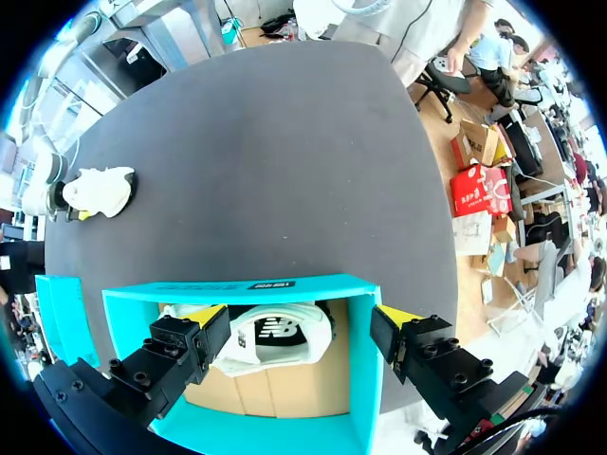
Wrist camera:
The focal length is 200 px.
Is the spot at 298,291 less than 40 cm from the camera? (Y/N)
Y

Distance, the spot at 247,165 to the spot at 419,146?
Roughly 35.0 cm

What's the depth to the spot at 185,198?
Roughly 33.3 cm

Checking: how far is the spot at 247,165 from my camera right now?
Roughly 33.8 cm

